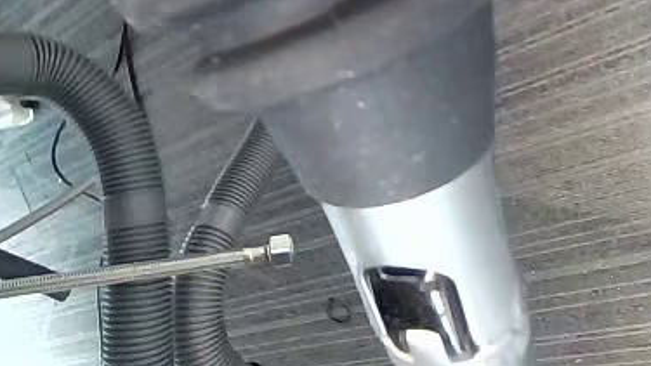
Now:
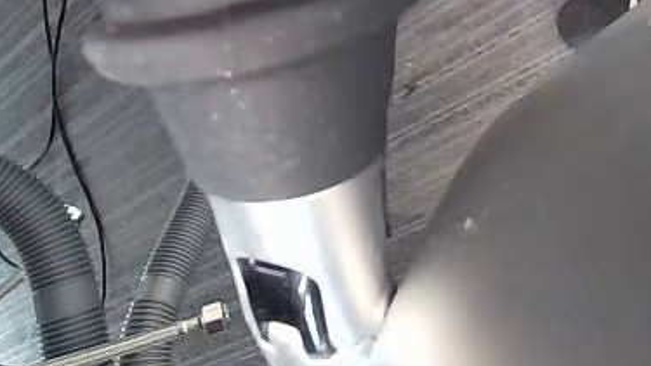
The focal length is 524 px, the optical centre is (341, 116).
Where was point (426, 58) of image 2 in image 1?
[509, 26]
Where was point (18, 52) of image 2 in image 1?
out of view
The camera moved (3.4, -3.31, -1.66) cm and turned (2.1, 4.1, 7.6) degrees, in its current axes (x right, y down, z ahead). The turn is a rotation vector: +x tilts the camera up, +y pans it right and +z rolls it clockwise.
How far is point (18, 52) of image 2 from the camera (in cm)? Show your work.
Match in image 1: out of view, so can't triangulate
Depth by eye ≈ 84.9 cm
